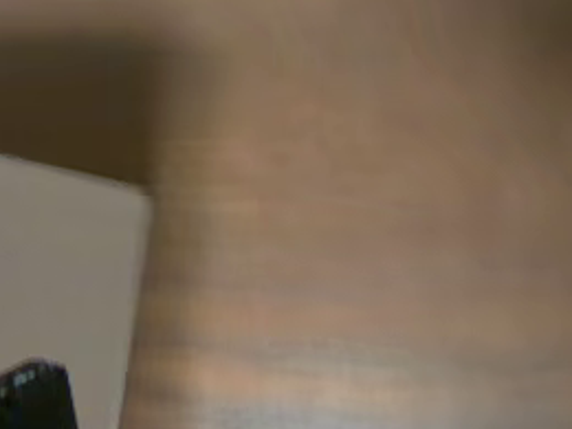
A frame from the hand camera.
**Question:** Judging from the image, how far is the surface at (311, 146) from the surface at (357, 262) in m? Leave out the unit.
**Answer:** 0.050

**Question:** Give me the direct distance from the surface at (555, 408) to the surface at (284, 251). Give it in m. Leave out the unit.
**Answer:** 0.116

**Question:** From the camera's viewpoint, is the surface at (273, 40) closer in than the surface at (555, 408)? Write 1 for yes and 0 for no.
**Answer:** 0

